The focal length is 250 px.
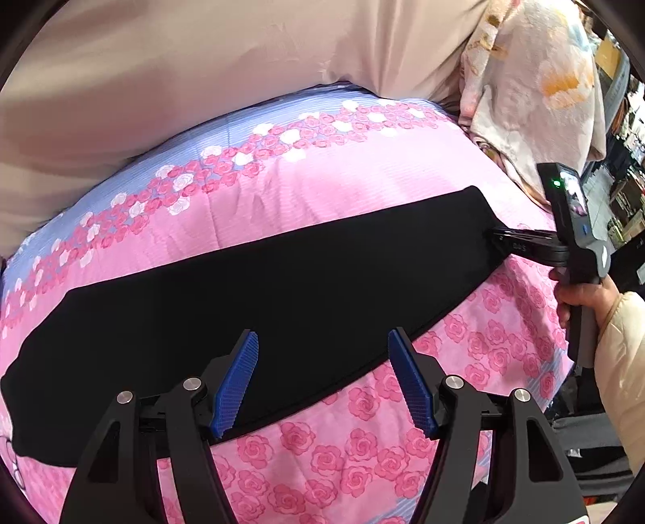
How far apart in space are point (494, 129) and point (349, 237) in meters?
0.46

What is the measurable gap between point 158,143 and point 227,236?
0.30 meters

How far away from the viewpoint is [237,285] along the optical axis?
9.46 inches

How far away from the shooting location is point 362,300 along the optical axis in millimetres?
238

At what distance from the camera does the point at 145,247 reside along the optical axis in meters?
0.27

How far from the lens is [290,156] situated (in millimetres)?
350

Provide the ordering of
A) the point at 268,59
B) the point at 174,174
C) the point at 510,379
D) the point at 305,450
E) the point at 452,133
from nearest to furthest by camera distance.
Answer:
1. the point at 305,450
2. the point at 510,379
3. the point at 268,59
4. the point at 174,174
5. the point at 452,133

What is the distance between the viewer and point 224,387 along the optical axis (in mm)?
76

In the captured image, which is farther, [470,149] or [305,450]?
[470,149]

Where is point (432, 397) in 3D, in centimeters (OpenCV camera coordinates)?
(3.6, 4.2, 7.0)

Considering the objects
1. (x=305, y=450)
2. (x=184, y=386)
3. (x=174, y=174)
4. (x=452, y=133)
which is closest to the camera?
(x=184, y=386)

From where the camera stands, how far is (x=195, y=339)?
0.21 metres

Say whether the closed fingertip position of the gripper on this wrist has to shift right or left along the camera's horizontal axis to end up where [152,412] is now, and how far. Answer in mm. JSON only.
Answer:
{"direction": "left", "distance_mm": 58}

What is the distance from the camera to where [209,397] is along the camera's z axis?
7.0cm

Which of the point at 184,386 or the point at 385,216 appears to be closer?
the point at 184,386

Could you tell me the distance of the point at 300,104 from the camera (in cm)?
41.9

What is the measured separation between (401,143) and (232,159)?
0.942 ft

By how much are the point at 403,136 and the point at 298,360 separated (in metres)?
0.41

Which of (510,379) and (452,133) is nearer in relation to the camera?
(510,379)

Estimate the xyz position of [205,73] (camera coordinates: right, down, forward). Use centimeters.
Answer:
(-17.2, -28.6, 24.6)

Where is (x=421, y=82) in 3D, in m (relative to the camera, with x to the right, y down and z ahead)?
(0.223, -0.433, 0.420)

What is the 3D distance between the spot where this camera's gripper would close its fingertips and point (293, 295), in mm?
112

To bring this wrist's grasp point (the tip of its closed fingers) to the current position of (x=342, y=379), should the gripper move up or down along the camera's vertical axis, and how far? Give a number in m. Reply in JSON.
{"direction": "down", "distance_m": 0.060}

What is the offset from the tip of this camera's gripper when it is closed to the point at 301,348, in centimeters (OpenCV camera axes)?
(-2.0, 3.4, 8.4)

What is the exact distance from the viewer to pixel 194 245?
0.27 m

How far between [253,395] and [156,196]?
32.4cm

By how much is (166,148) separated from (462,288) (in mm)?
531
